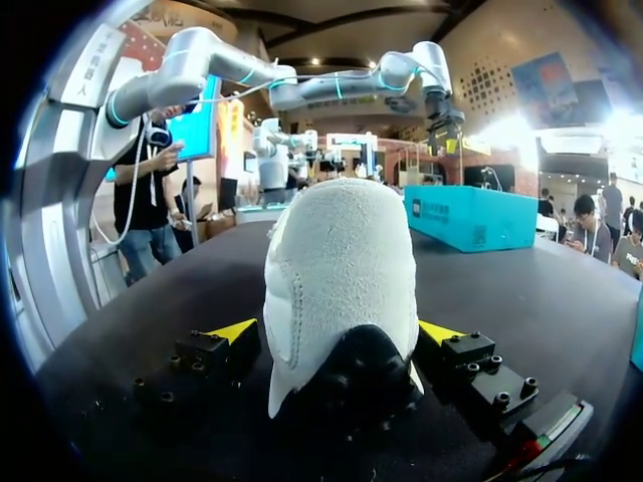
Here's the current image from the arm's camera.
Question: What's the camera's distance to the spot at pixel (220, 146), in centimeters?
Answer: The distance from the camera to the spot at pixel (220, 146) is 371.5 centimeters.

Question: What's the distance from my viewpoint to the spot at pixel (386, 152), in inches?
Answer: Measured from the camera, the spot at pixel (386, 152) is 250.3 inches away.

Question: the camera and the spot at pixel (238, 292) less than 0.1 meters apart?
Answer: No

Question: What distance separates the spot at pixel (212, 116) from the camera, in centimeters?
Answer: Measured from the camera, the spot at pixel (212, 116) is 109.3 centimeters away.

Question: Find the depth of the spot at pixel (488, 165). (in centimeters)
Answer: The depth of the spot at pixel (488, 165) is 443.5 centimeters.

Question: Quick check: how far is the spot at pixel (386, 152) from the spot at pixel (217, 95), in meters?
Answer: The distance from the spot at pixel (386, 152) to the spot at pixel (217, 95) is 6.204 meters.

